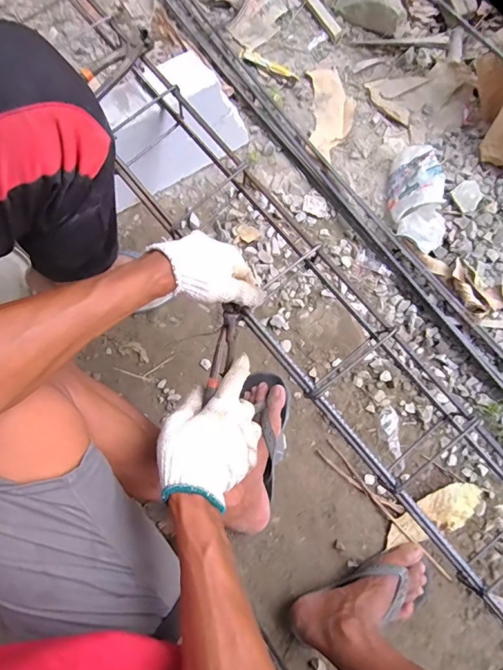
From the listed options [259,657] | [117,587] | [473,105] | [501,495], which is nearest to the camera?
[259,657]

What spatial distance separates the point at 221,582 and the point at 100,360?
0.509 metres

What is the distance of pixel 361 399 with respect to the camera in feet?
2.463

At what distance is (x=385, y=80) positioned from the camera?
86.5 cm

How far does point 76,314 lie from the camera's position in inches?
13.76

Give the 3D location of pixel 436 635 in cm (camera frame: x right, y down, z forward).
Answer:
(31.7, 51.6, 67.3)

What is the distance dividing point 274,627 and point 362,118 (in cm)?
99.9

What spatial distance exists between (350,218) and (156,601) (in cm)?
70.7

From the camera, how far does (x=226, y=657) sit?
0.307 meters

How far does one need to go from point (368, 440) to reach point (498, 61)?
0.754m

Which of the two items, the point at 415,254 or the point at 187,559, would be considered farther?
the point at 415,254

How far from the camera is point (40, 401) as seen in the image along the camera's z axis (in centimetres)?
37.8

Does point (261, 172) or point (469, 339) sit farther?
point (261, 172)

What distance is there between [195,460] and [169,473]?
29 mm

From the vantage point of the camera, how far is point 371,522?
69.9cm

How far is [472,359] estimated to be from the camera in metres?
0.737

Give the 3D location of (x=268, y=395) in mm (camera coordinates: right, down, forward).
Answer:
(29, 105, 678)

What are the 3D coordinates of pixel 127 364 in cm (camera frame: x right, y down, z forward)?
(-23.6, 5.6, 74.7)

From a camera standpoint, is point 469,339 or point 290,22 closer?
point 469,339

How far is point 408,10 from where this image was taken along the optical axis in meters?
0.849

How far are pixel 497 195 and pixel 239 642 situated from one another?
0.844 metres

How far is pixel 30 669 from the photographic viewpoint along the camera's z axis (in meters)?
0.263

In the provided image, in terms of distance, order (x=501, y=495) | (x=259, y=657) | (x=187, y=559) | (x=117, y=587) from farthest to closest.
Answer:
(x=501, y=495)
(x=117, y=587)
(x=187, y=559)
(x=259, y=657)
